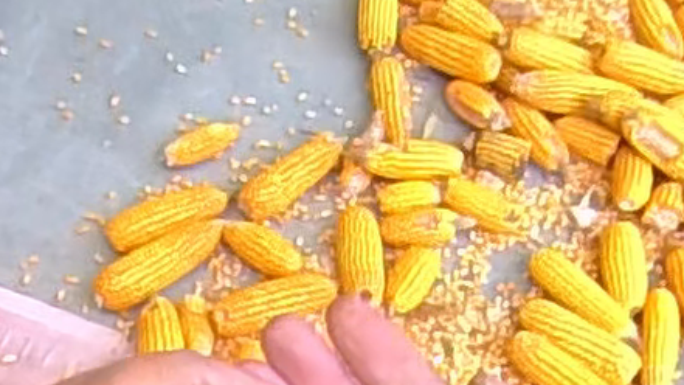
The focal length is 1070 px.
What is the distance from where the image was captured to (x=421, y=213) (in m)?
1.152

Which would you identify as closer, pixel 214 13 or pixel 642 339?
pixel 642 339

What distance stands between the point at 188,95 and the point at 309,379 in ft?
3.229

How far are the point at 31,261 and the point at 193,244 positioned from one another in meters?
0.176

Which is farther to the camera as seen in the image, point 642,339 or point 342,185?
point 342,185

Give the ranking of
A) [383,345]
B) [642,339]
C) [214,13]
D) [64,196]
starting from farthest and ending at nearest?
1. [214,13]
2. [64,196]
3. [642,339]
4. [383,345]

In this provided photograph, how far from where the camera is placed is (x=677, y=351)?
3.514 ft

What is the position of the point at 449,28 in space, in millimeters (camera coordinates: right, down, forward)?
(124, -188, 1250)

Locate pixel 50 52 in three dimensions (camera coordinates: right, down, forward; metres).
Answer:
(-0.347, -0.167, 1.299)

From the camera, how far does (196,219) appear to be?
3.732ft

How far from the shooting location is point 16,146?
1.219 meters

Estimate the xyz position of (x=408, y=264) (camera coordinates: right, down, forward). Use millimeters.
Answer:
(70, 76, 1129)

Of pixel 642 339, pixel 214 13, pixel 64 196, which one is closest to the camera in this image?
pixel 642 339

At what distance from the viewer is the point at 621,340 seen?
41.53 inches

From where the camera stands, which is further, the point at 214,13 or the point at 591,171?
the point at 214,13

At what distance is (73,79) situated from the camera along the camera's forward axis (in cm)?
127.3

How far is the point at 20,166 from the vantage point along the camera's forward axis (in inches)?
47.34

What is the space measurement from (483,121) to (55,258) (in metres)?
0.489

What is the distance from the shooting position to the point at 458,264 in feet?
3.749

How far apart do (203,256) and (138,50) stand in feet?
1.037

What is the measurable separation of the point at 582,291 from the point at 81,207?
54.2cm

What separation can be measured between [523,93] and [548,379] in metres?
0.343

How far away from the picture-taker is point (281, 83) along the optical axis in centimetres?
127.6
